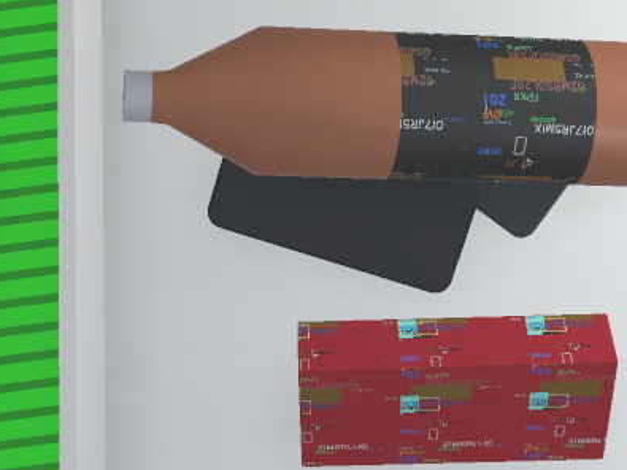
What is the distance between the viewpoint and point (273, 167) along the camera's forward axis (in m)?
0.890

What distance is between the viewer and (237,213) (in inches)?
38.14

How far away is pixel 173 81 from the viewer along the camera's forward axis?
885mm

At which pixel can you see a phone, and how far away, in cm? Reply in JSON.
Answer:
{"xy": [353, 221], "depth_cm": 96.6}

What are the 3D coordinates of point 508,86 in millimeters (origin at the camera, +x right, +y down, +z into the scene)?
(112, -85, 885)

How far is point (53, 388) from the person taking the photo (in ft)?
3.215

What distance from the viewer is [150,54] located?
99.8 centimetres

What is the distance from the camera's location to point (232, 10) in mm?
1000

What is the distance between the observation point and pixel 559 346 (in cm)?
89.8

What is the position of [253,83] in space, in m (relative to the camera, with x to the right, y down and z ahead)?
(-0.034, -0.085, 0.867)

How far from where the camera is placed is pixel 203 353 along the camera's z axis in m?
0.979
